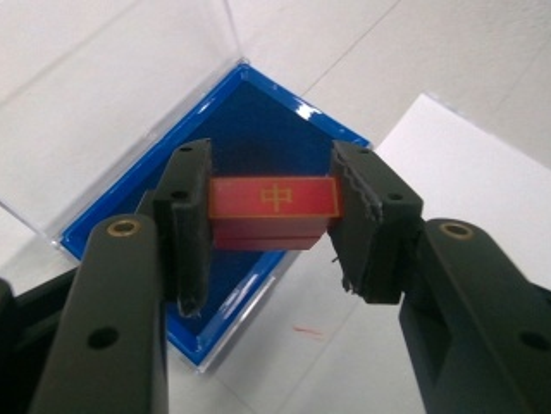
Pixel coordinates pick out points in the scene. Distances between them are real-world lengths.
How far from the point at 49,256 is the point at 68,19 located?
0.15m

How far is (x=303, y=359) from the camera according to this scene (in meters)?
0.16

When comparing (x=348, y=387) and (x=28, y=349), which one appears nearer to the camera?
(x=28, y=349)

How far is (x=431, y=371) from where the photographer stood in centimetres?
7.4

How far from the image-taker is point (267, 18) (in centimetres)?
24.3

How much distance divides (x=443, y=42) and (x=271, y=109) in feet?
0.44

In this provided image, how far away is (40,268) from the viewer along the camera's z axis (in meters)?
0.17

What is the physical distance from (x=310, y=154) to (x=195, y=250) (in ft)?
0.38

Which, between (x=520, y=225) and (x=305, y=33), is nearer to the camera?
(x=520, y=225)

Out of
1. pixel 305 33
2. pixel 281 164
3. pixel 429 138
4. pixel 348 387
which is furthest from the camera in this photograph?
pixel 305 33

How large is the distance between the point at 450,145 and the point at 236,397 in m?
0.17

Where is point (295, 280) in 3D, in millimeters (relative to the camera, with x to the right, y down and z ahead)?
(9, 34, 178)

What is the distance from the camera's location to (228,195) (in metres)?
0.10

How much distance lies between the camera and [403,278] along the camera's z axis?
0.291ft

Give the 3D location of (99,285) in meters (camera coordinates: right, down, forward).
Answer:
(-0.029, 0.013, 0.060)

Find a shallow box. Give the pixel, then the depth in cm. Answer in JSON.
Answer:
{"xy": [266, 121], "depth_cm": 19.4}

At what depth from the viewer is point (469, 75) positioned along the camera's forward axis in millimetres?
240

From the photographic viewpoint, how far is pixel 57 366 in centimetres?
4.6
